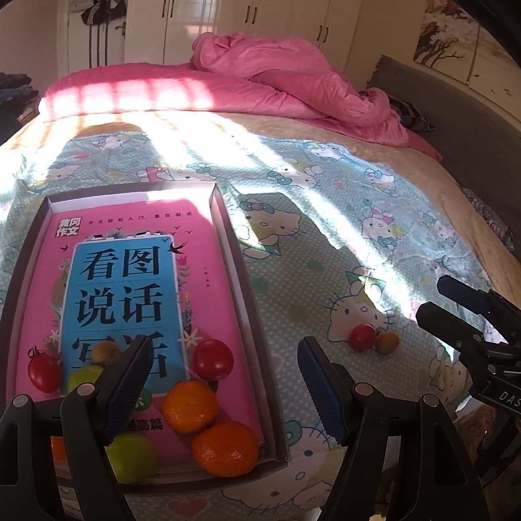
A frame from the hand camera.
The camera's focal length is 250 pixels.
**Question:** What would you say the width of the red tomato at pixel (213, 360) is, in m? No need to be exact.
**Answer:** About 0.03 m.

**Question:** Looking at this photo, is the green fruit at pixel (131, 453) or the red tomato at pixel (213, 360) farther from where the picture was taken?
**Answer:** The red tomato.

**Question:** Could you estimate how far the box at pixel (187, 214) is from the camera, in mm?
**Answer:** About 281 mm.

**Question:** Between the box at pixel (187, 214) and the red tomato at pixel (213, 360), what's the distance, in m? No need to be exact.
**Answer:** About 0.18 m.

